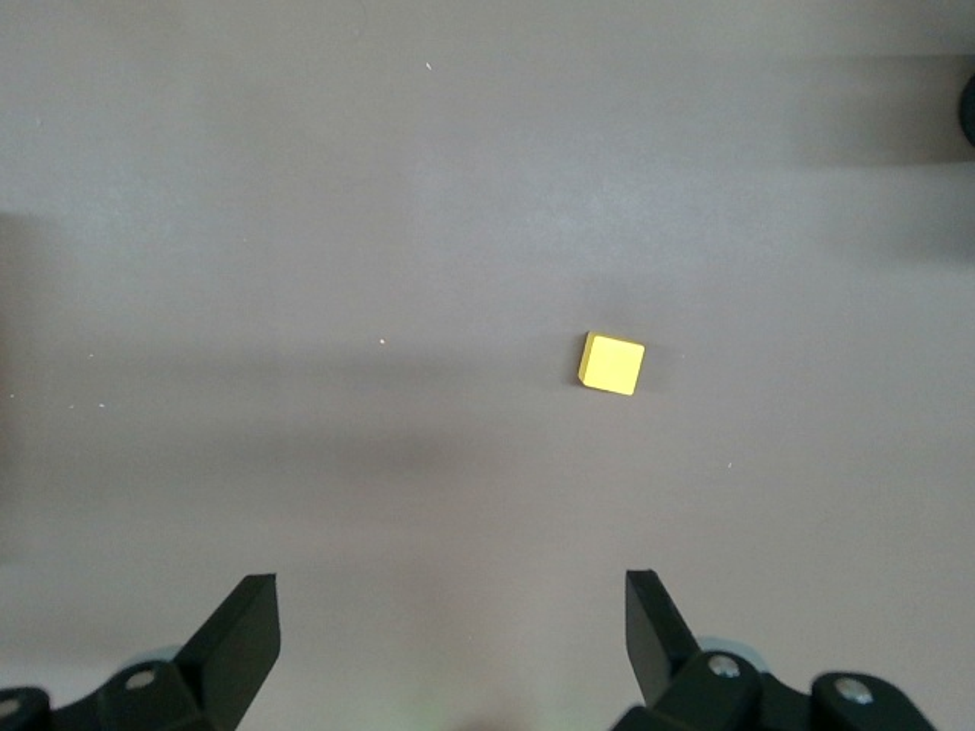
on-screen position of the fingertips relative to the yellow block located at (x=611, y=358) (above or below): below
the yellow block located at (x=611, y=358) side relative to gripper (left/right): right
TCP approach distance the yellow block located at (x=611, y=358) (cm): 40.2
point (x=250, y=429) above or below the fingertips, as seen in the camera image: above
